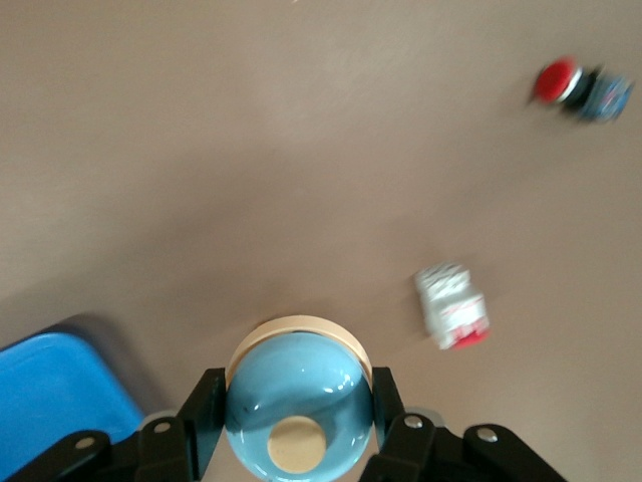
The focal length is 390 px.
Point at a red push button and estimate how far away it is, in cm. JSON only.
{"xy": [578, 86], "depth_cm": 35.7}
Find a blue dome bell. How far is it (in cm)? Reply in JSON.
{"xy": [297, 406], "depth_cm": 13.4}
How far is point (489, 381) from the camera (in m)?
0.479
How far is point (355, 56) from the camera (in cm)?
35.7
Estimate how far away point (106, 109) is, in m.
0.346
